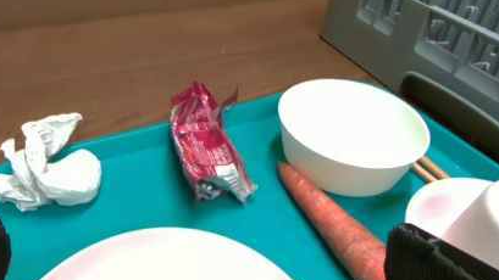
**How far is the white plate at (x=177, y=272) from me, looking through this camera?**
0.250 m.

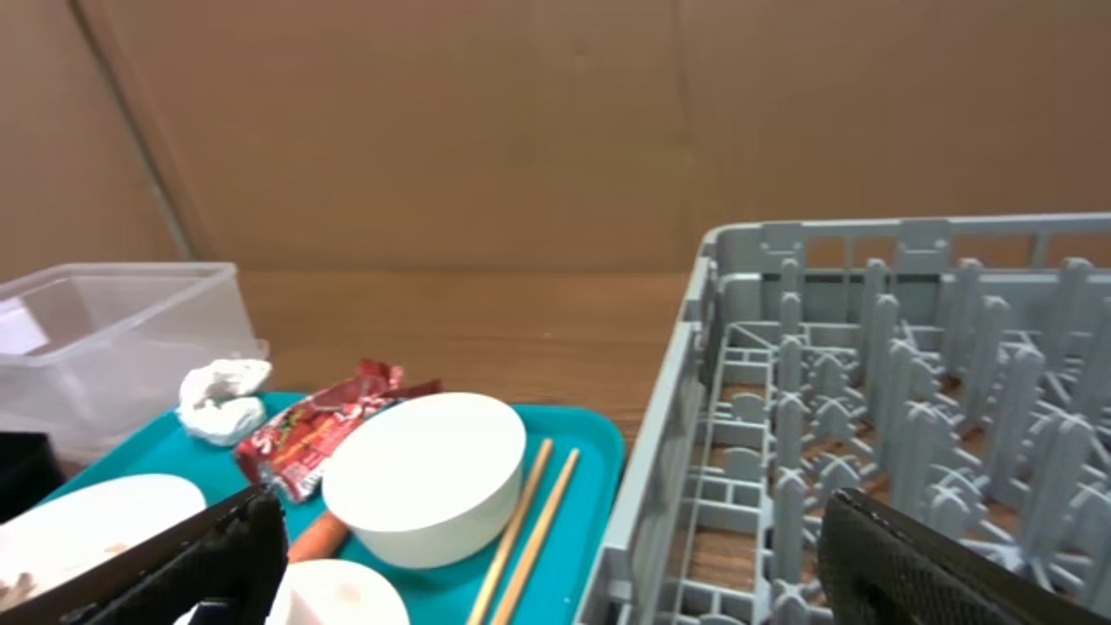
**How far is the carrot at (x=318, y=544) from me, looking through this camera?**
0.322 m.

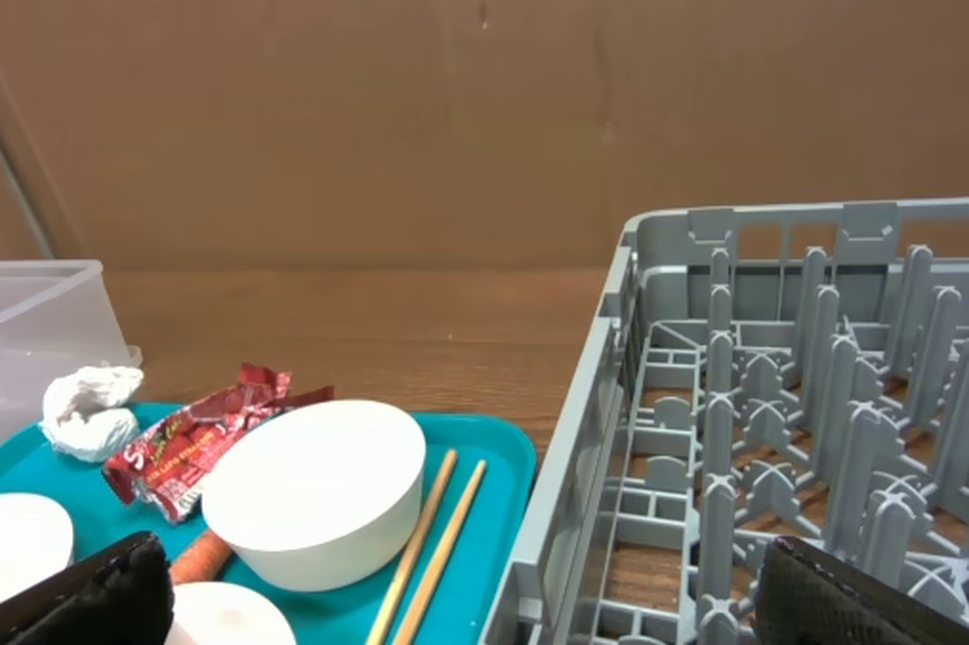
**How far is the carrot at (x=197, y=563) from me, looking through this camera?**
0.320 m.

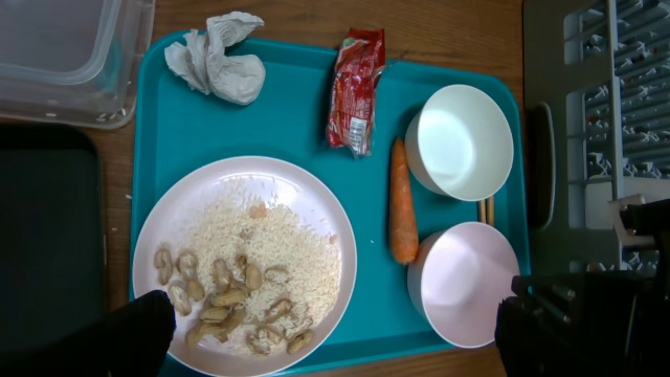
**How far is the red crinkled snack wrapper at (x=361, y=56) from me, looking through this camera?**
0.338 m.

